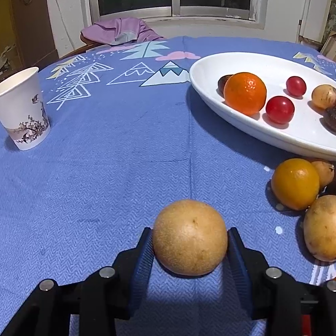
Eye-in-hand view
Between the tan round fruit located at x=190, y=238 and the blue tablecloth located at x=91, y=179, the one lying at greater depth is the blue tablecloth.
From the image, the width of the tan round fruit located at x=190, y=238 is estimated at 42 millimetres.
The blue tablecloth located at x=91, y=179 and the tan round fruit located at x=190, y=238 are 109 millimetres apart.
